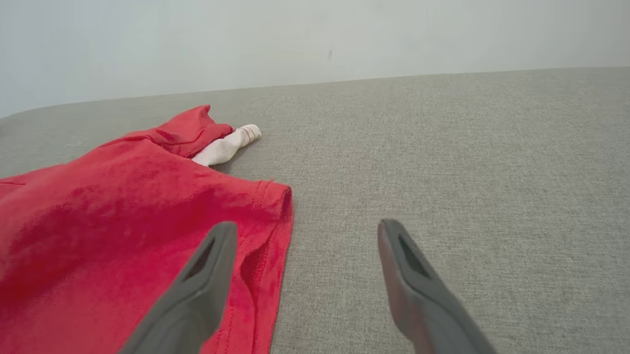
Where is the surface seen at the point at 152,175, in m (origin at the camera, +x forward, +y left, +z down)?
(0.210, 0.095, 0.000)

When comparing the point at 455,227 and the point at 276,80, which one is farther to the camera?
the point at 276,80

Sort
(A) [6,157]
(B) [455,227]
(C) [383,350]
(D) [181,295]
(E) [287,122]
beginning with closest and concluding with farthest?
(D) [181,295], (C) [383,350], (B) [455,227], (E) [287,122], (A) [6,157]

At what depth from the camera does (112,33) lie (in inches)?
26.99

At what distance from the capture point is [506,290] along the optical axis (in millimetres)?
168

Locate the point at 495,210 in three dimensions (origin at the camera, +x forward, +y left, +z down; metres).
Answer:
(0.211, -0.109, 0.020)

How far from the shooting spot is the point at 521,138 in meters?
0.270

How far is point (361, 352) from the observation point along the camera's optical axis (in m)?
0.154

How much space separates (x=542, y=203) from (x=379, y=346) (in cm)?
13.5

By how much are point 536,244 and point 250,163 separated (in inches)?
8.13

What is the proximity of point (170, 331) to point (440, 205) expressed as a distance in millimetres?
186

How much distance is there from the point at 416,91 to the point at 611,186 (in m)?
0.206

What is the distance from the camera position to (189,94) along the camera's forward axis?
0.483 metres

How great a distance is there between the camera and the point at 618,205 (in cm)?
19.9

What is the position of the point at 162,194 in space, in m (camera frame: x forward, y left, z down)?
(0.208, 0.088, 0.010)

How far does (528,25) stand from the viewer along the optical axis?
0.534 metres

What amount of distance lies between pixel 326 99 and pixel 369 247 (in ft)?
0.745

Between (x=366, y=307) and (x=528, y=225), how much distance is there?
10.7 cm

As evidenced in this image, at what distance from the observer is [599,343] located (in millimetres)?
140

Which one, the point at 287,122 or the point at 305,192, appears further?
the point at 287,122

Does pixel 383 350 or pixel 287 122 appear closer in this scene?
pixel 383 350

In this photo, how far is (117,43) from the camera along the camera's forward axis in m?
0.694

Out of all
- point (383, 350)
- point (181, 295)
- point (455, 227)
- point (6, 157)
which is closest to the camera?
point (181, 295)
